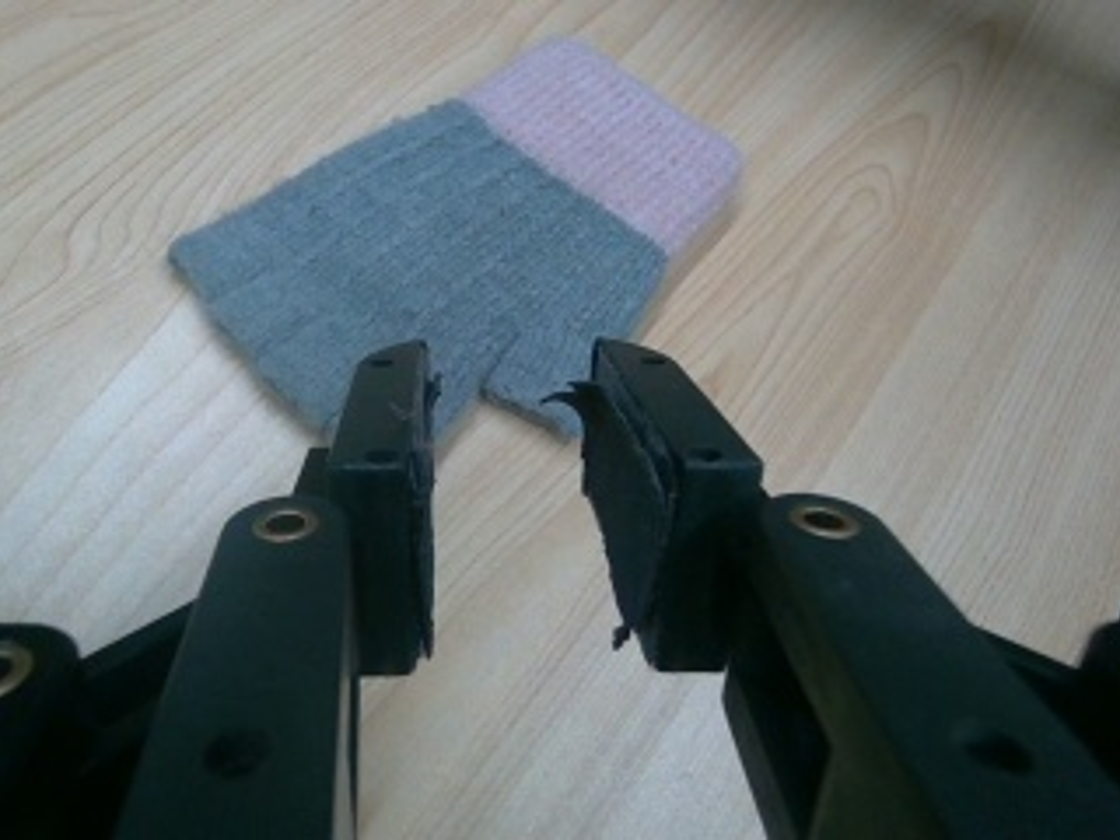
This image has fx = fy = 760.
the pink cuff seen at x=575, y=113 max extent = 7.7 cm
